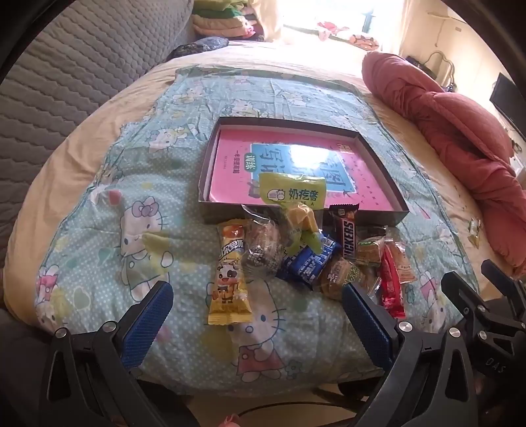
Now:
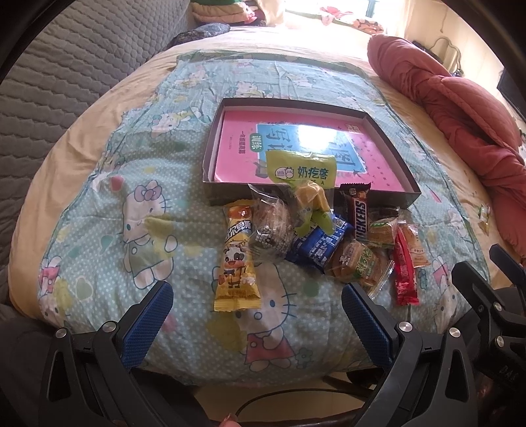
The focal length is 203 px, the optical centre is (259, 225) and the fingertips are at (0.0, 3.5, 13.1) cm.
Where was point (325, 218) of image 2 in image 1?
[314, 238]
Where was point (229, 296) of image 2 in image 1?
[222, 310]
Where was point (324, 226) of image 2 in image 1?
[313, 246]
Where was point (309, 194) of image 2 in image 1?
[299, 216]
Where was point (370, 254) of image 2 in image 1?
[357, 271]
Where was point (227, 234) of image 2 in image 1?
[221, 252]
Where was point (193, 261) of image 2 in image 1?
[188, 277]
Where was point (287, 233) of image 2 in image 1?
[277, 252]
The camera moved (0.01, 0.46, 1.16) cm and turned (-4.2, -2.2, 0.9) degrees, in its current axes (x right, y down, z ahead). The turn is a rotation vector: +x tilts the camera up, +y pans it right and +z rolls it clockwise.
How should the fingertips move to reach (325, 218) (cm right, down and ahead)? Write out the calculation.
Same point in image 1: (314, 238)
Lens distortion: small
Corrected for the turn = (314, 238) rotated by (4.2, 2.2, -0.9) degrees = (322, 222)
Disparity in y = 222 - 218 = 4 px, too small to triangulate
Estimated depth ~ 18.6 cm
Right of the camera ~ 6.3 cm
Down from the camera ~ -0.7 cm
From the fingertips = (right, down, depth) - fingertips = (6.3, -0.7, 18.6) - (0.0, 3.5, 13.1) = (6.3, -4.2, 5.5) cm
Would the fingertips close on that exact spot? no
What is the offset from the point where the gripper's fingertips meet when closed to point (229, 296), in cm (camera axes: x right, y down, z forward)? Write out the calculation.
Same point in image 1: (222, 310)
Lens distortion: small
Corrected for the turn = (222, 310) rotated by (4.2, 2.2, -0.9) degrees = (232, 293)
Disparity in x = 232 - 229 = 3 px, too small to triangulate
Estimated depth ~ 16.4 cm
Right of the camera ~ -2.5 cm
Down from the camera ~ 6.0 cm
From the fingertips = (right, down, depth) - fingertips = (-2.5, 6.0, 16.4) - (0.0, 3.5, 13.1) = (-2.5, 2.5, 3.3) cm
Would the fingertips close on that exact spot? no
